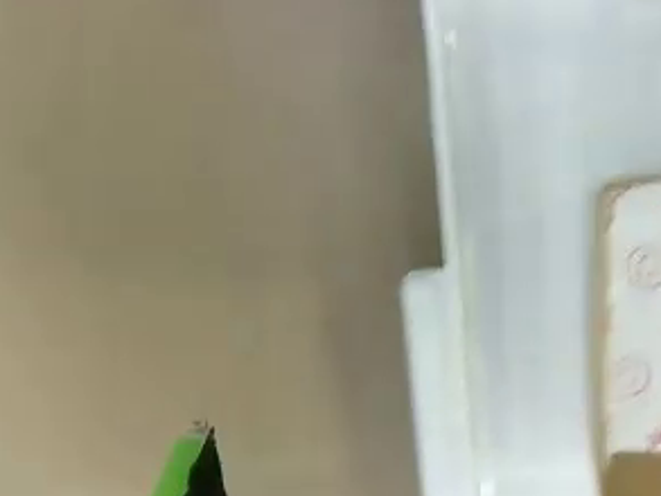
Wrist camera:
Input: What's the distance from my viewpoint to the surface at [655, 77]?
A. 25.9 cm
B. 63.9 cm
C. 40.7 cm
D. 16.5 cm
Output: A
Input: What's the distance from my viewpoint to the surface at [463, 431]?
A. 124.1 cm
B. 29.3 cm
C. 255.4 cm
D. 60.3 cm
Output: B
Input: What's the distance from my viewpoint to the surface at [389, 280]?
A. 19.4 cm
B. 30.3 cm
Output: B
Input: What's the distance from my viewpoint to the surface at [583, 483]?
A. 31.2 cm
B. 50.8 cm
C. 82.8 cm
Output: A
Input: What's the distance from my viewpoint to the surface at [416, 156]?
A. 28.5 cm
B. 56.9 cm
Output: A
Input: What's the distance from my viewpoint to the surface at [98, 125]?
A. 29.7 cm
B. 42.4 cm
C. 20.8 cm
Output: A
